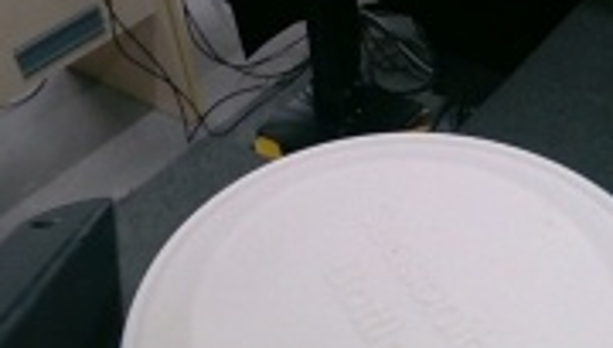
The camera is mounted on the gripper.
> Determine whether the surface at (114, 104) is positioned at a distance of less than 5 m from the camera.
yes
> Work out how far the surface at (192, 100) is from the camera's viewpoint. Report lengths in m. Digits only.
1.764
